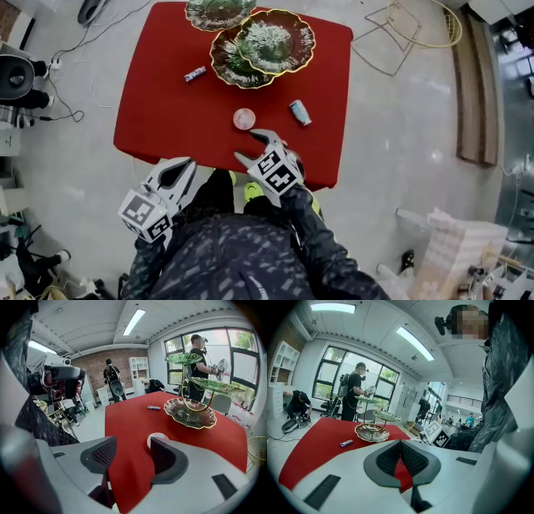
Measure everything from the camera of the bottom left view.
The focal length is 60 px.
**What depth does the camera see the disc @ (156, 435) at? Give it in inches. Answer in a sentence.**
In this image, the depth of the disc @ (156, 435) is roughly 7.5 inches.

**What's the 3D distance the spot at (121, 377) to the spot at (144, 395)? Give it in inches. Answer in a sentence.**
The distance from the spot at (121, 377) to the spot at (144, 395) is 118.0 inches.

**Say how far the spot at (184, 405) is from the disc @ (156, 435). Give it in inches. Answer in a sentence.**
The Euclidean distance from the spot at (184, 405) to the disc @ (156, 435) measures 10.3 inches.

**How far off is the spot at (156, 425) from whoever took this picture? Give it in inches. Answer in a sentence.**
From the viewpoint of this photo, the spot at (156, 425) is 10.2 inches away.

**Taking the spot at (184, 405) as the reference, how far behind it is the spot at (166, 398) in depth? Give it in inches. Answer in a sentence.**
The spot at (166, 398) is farther from the camera than the spot at (184, 405) by 7.4 inches.

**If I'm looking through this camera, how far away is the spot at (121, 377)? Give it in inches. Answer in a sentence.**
Looking through the camera, the spot at (121, 377) is about 124.6 inches away.

